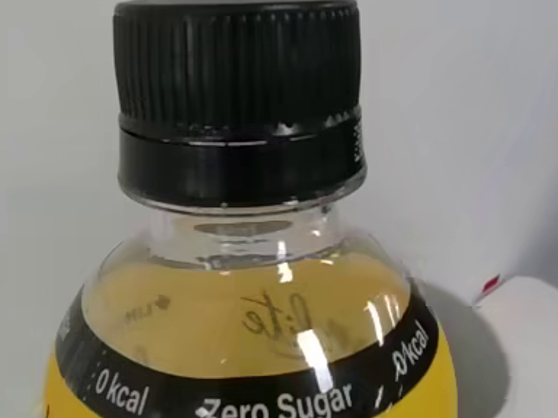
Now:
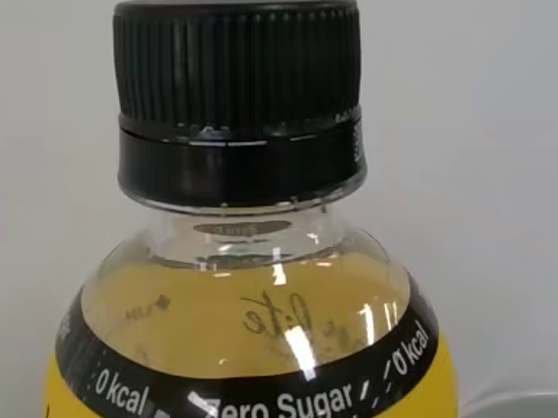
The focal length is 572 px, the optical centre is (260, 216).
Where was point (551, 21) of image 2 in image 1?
[371, 11]
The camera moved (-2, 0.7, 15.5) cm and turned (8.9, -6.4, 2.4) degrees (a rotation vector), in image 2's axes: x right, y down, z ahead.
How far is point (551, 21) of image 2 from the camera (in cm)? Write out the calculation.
Match in image 1: (371, 11)
Lens distortion: small
Corrected for the turn = (371, 11) rotated by (-8.9, 6.4, -2.4) degrees = (426, 97)
Disparity in x = 426 − 551 = -125 px
Pixels from centre = 426 − 260 = 166 px
Depth = (focal length × move right − pixels from centre × move ahead) / disparity = (572 × (-2) − 166 × 15.5) / (-125) = (-1144 − 2573) / (-125) = -3717 / (-125) = 29.7 cm
